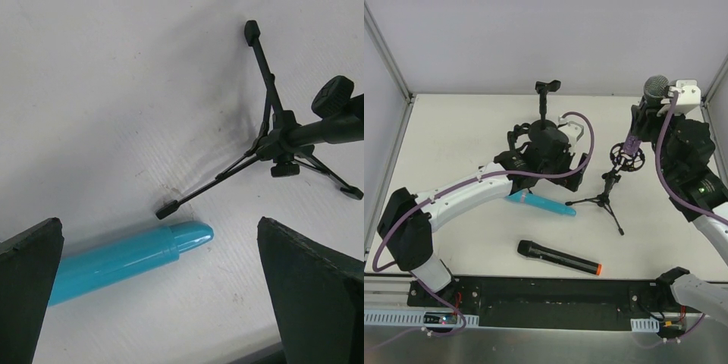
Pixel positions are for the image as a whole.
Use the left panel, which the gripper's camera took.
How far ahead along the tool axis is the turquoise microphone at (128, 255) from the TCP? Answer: Still 5.0 centimeters.
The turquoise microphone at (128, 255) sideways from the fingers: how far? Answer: 2.8 centimeters left, more or less.
